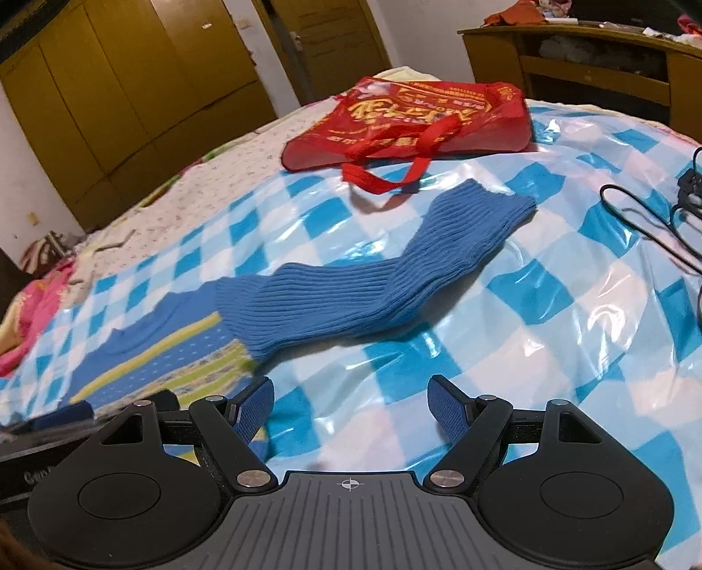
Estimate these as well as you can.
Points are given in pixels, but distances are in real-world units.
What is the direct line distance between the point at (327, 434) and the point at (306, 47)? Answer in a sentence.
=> Taking depth into account, the point at (327, 434) and the point at (306, 47) are 281.1 cm apart.
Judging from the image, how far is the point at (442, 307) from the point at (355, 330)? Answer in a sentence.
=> A straight line from the point at (442, 307) to the point at (355, 330) would be 7.0 cm long.
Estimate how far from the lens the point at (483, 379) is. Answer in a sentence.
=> In this image, the depth of the point at (483, 379) is roughly 19.0 cm.
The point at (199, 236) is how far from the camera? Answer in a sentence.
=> The point at (199, 236) lies at roughly 53.3 cm from the camera.
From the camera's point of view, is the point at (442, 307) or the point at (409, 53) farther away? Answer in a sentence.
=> In this photo, of the point at (409, 53) and the point at (442, 307), the more distant one is the point at (409, 53).
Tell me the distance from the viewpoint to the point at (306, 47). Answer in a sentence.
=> The estimated depth of the point at (306, 47) from the camera is 214.0 cm.
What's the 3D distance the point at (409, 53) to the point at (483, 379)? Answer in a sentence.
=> In the real scene, the point at (409, 53) and the point at (483, 379) are separated by 303.8 cm, point to point.
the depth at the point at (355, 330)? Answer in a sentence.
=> Relative to the camera, the point at (355, 330) sits at a depth of 24.3 cm.
